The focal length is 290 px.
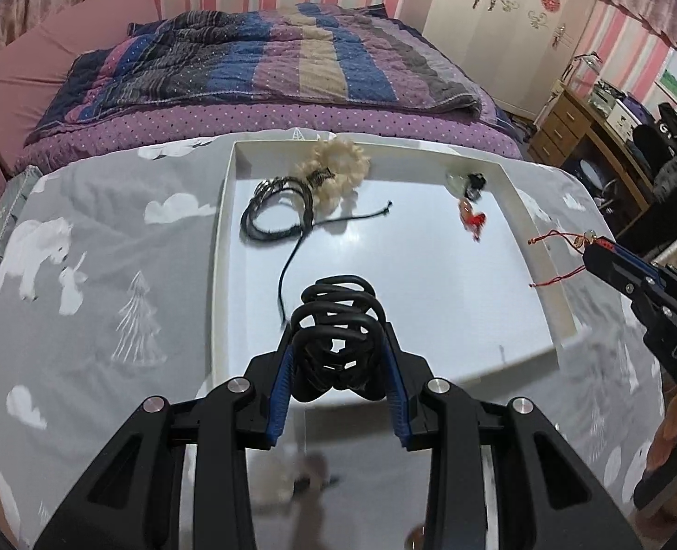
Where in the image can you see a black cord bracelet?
[277,208]

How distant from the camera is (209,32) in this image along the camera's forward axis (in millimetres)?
920

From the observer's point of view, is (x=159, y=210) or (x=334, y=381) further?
(x=159, y=210)

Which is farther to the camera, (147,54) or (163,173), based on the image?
(147,54)

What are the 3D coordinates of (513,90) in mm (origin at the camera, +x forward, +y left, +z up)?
(1875, -1641, 1685)

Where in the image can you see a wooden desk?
[583, 124]

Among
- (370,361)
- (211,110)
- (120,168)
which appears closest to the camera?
(370,361)

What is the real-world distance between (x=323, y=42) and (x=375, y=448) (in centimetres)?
147.0

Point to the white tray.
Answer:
[224,263]

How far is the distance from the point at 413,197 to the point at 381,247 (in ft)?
0.267

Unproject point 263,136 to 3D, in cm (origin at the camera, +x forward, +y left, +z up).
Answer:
(30.2, 8.8, 16.2)

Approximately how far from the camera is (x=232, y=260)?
0.226 metres

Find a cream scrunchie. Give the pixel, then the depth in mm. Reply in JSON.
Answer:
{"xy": [342, 168], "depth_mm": 256}

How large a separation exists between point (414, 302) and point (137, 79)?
50.85 inches

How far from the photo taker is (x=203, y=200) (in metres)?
0.247

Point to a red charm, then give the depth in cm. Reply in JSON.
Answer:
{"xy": [474, 219], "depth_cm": 29.0}

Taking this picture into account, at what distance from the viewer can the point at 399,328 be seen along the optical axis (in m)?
0.224

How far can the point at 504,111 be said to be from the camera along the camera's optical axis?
6.897 ft

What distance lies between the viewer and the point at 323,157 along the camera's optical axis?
258mm

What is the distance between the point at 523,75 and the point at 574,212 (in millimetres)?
2511

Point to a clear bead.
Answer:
(455, 183)

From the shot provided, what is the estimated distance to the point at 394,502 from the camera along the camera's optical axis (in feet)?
0.521

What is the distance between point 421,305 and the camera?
23.7 cm
